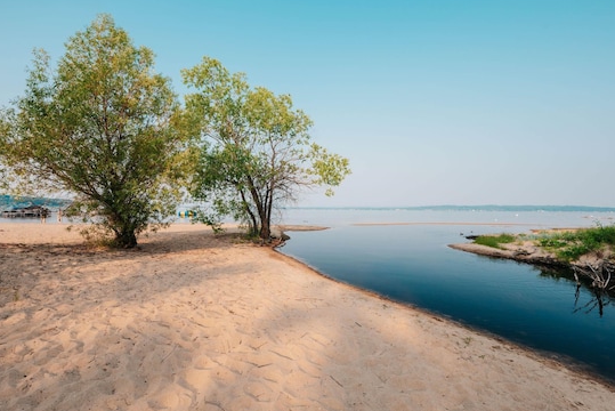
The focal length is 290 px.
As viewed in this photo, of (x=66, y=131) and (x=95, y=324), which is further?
(x=66, y=131)

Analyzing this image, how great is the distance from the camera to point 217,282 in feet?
33.1

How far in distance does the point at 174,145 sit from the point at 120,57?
4732 mm

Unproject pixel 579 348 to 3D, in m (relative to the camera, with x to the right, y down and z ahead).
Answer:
(7.38, 3.89, 8.35)

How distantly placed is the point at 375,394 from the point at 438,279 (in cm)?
1210

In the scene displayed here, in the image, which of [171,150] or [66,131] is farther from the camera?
[171,150]

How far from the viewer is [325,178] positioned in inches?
814

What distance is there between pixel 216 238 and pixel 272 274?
13.7 m

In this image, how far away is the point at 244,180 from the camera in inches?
837

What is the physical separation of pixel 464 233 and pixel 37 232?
4607 centimetres

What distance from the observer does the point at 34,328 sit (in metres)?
5.52

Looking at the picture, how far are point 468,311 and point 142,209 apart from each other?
15.2 meters

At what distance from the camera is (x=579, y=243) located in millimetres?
19539

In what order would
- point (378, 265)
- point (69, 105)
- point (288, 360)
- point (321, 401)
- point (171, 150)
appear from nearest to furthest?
point (321, 401)
point (288, 360)
point (69, 105)
point (171, 150)
point (378, 265)

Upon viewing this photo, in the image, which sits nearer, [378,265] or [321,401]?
[321,401]

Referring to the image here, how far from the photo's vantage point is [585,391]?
19.6 feet

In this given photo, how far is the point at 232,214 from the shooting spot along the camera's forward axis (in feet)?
75.9

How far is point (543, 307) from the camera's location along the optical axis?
11643 millimetres

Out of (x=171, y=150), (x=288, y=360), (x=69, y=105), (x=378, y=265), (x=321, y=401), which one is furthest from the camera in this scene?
(x=378, y=265)

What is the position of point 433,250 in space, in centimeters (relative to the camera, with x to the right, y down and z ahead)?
(1049, 376, 2514)

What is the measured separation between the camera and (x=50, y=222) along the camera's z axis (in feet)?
131

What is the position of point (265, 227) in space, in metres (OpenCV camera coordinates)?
(-3.44, 1.75, 23.42)

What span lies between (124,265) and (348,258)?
1375cm
